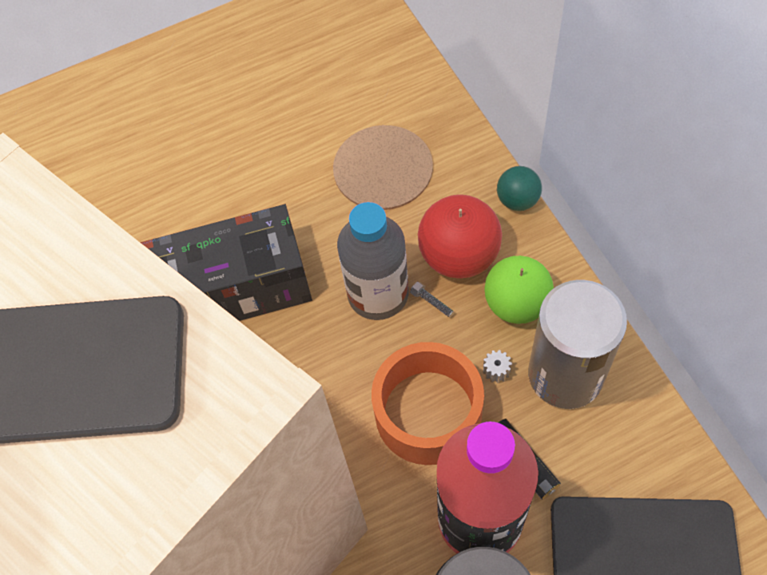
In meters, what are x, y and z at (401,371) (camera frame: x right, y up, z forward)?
(0.016, -0.073, 0.811)

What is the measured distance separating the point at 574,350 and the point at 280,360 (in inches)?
11.48

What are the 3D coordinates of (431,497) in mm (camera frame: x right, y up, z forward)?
(40, -175, 781)

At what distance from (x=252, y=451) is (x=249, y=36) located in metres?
0.667

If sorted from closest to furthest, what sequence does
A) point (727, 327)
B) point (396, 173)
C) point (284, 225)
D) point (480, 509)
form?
point (480, 509) < point (284, 225) < point (396, 173) < point (727, 327)

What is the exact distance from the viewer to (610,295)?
72.1cm

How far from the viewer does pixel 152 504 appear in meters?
0.457

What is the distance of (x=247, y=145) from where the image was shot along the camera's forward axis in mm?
957

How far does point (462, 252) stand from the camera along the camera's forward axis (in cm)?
81.8

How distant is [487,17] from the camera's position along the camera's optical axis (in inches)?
74.33

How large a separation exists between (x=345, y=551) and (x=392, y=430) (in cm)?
10.3

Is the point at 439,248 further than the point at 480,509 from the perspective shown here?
Yes

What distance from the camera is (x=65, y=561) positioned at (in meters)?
0.447

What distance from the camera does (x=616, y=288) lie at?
62.81 inches

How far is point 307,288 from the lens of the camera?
0.846 m

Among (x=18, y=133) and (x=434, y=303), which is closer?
(x=434, y=303)

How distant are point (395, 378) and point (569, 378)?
0.153 metres
